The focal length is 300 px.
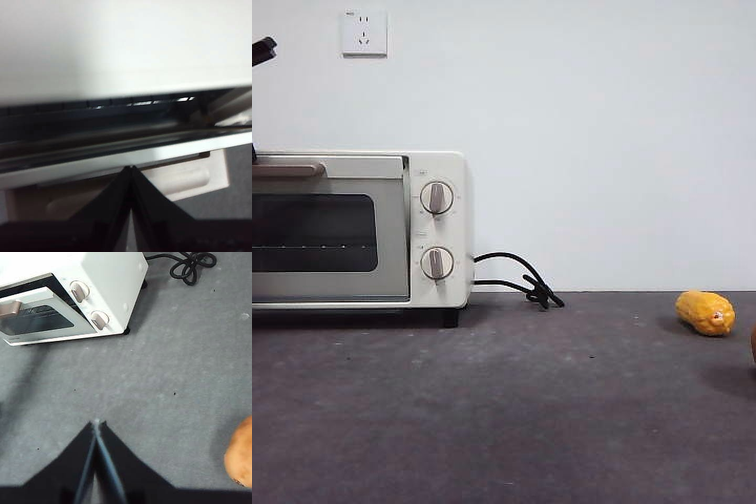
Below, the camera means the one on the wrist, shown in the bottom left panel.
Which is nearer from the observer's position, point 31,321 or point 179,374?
point 179,374

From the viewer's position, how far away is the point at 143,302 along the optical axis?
673 millimetres

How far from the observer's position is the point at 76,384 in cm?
61.8

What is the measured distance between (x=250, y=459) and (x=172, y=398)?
6.77 inches

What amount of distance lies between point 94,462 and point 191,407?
0.375 metres

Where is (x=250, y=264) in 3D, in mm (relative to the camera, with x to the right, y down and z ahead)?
(237, -216, 591)

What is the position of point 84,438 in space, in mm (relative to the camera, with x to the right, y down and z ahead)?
(-15, 22, 110)

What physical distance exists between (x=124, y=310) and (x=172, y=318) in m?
0.096

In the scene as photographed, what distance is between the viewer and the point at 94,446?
0.109 metres

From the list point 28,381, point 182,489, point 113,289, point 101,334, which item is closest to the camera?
point 182,489

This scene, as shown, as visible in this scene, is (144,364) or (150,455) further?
(144,364)

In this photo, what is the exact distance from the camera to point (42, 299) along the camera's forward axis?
1.854ft

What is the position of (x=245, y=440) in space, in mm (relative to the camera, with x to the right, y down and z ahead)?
(135, 71, 360)

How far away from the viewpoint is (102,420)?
1.747 ft

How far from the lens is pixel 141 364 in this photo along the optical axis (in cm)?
57.0

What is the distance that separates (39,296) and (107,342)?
17.5 centimetres

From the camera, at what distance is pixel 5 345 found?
0.846m

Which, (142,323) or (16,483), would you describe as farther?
(142,323)

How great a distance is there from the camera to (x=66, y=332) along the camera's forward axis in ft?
2.177

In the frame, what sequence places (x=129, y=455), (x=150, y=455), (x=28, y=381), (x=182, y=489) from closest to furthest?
(x=182, y=489)
(x=129, y=455)
(x=150, y=455)
(x=28, y=381)

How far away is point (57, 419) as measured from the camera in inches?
23.00

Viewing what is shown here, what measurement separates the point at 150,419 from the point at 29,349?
1.437 feet

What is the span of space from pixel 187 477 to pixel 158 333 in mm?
286
